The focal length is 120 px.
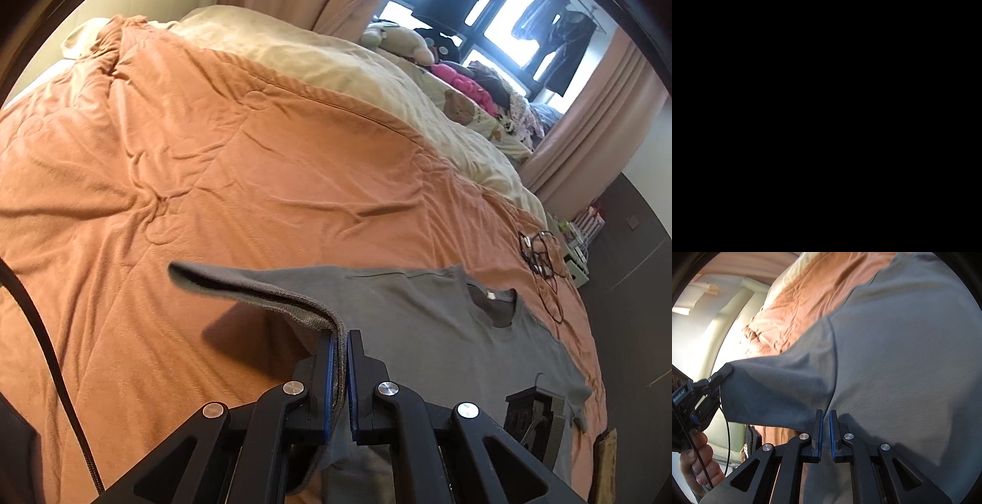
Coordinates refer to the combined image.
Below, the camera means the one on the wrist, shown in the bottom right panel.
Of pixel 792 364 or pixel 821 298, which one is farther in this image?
pixel 821 298

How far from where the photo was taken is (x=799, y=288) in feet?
1.327

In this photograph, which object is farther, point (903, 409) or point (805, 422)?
point (805, 422)

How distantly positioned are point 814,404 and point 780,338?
437 mm

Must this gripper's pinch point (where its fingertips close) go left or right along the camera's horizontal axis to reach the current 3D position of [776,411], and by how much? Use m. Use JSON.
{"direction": "left", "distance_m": 0.064}

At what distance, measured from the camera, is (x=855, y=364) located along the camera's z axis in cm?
13.4

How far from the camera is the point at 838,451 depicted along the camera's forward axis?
0.233ft

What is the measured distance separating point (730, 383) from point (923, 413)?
186 mm

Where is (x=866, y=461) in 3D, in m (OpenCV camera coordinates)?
(0.023, 0.044, 0.056)

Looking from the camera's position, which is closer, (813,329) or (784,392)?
(784,392)

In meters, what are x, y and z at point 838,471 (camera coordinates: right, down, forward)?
(0.012, 0.094, 0.105)

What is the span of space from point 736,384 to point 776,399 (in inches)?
2.10

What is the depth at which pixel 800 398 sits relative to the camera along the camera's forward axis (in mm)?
148

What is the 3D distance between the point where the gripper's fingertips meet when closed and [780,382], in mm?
68

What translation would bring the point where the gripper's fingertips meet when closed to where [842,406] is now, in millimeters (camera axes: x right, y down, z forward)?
(15, -10, 3)

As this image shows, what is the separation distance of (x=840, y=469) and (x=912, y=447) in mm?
77

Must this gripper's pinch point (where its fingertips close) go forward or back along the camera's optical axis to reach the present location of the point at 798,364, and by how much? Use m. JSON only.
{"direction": "forward", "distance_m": 0.043}

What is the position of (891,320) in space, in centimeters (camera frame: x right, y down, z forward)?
(7.2, -7.0, 10.9)

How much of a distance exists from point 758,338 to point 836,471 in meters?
0.737

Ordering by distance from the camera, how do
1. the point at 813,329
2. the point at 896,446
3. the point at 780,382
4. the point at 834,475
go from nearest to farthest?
the point at 896,446
the point at 834,475
the point at 780,382
the point at 813,329

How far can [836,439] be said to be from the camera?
78 mm

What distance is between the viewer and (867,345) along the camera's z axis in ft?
0.421

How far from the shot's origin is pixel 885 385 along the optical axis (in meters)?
0.102

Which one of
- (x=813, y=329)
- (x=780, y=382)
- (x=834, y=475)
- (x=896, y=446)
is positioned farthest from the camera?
(x=813, y=329)

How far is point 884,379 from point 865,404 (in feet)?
0.099

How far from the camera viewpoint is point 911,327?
87mm

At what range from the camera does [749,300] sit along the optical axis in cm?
88.3
